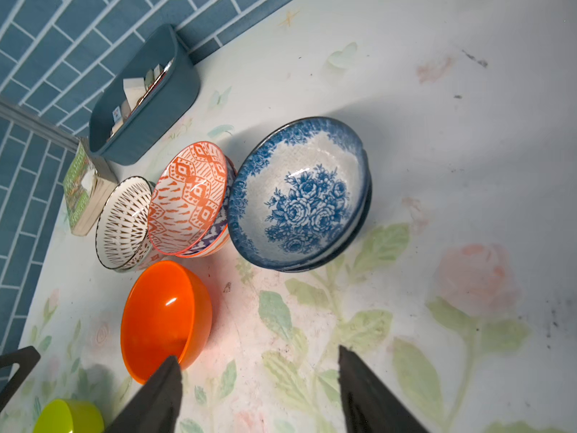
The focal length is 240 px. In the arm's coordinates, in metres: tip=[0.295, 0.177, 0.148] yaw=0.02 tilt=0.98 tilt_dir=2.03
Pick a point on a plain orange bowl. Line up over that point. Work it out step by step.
Plain orange bowl: pixel (168, 310)
Spot straight below the gripper: (345, 347)
Error right in the picture ≈ -0.195 m
Error up in the picture ≈ 0.031 m
Picture right, in the arm's axes = (cos(yaw), sin(yaw)) = (cos(0.02), sin(0.02)) = (1.000, 0.020)
Picture up, in the arm's axes = (-sin(yaw), cos(yaw)) = (-0.020, 1.000)
Move = error right · picture right + error up · picture up = -0.195 · (1.000, 0.020) + 0.031 · (-0.020, 1.000) = (-0.196, 0.027) m
New position = tip + move = (0.295, 0.177) + (-0.196, 0.027) = (0.099, 0.204) m
Length of the move = √((-0.196)² + 0.027²) = 0.198 m
Already lined up (within 0.02 m)? 0.198 ≥ 0.02, so no
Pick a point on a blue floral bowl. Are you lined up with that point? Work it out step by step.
Blue floral bowl: pixel (302, 184)
Spot straight below the gripper: (345, 347)
Error right in the picture ≈ -0.015 m
Error up in the picture ≈ 0.134 m
Picture right, in the arm's axes = (cos(yaw), sin(yaw)) = (cos(0.02), sin(0.02)) = (1.000, 0.020)
Picture up, in the arm's axes = (-sin(yaw), cos(yaw)) = (-0.020, 1.000)
Move = error right · picture right + error up · picture up = -0.015 · (1.000, 0.020) + 0.134 · (-0.020, 1.000) = (-0.018, 0.134) m
New position = tip + move = (0.295, 0.177) + (-0.018, 0.134) = (0.277, 0.311) m
Length of the move = √((-0.018)² + 0.134²) = 0.135 m
Lined up (within 0.02 m)? 0.135 ≥ 0.02, so no
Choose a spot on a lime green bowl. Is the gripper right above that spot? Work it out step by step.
Lime green bowl: pixel (57, 420)
Spot straight below the gripper: (345, 347)
Error right in the picture ≈ -0.367 m
Error up in the picture ≈ -0.093 m
Picture right, in the arm's axes = (cos(yaw), sin(yaw)) = (cos(0.02), sin(0.02)) = (1.000, 0.020)
Picture up, in the arm's axes = (-sin(yaw), cos(yaw)) = (-0.020, 1.000)
Move = error right · picture right + error up · picture up = -0.367 · (1.000, 0.020) + (-0.093) · (-0.020, 1.000) = (-0.365, -0.100) m
New position = tip + move = (0.295, 0.177) + (-0.365, -0.100) = (-0.070, 0.077) m
Length of the move = √((-0.365)² + (-0.100)²) = 0.378 m
Lined up (within 0.02 m)? 0.378 ≥ 0.02, so no
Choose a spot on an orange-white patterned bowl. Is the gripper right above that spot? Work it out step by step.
Orange-white patterned bowl: pixel (192, 184)
Spot straight below the gripper: (345, 347)
Error right in the picture ≈ -0.156 m
Error up in the picture ≈ 0.170 m
Picture right, in the arm's axes = (cos(yaw), sin(yaw)) = (cos(0.02), sin(0.02)) = (1.000, 0.020)
Picture up, in the arm's axes = (-sin(yaw), cos(yaw)) = (-0.020, 1.000)
Move = error right · picture right + error up · picture up = -0.156 · (1.000, 0.020) + 0.170 · (-0.020, 1.000) = (-0.159, 0.167) m
New position = tip + move = (0.295, 0.177) + (-0.159, 0.167) = (0.136, 0.344) m
Length of the move = √((-0.159)² + 0.167²) = 0.231 m
Lined up (within 0.02 m)? 0.231 ≥ 0.02, so no
